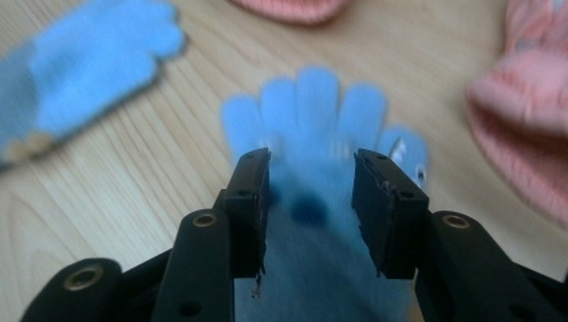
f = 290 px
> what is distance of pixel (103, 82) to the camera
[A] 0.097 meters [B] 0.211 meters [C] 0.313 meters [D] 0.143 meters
D
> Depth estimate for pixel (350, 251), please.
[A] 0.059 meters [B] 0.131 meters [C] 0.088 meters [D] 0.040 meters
C
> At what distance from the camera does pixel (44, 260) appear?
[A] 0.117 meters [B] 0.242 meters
A
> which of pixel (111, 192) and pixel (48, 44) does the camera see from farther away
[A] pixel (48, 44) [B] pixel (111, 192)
A
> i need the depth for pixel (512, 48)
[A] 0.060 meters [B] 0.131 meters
B
